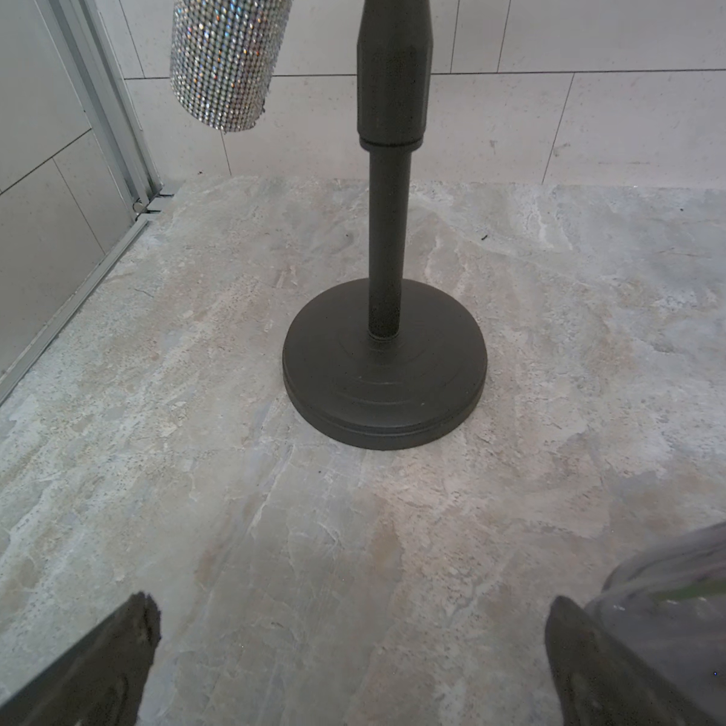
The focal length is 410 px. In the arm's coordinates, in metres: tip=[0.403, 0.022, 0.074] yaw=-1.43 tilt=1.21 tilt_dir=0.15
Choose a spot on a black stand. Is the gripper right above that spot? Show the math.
Black stand: at (385, 366)
Where the gripper would land: (363, 658)
Offset right in the picture ≈ 0.014 m
Offset up in the picture ≈ 0.118 m
Picture right, in the arm's axes = (cos(yaw), sin(yaw)) = (cos(-1.43), sin(-1.43)) = (0.140, -0.990)
Picture up, in the arm's axes = (-sin(yaw), cos(yaw)) = (0.990, 0.140)
Move = offset right × picture right + offset up × picture up = 0.014 × (0.140, -0.990) + 0.118 × (0.990, 0.140) = (0.119, 0.003) m
Target = tip + move = (0.403, 0.022) + (0.119, 0.003) = (0.522, 0.025) m
Distance to move = √(0.119² + 0.003²) = 0.119 m
Lined up (within 0.02 m)? 0.119 ≥ 0.02, so no
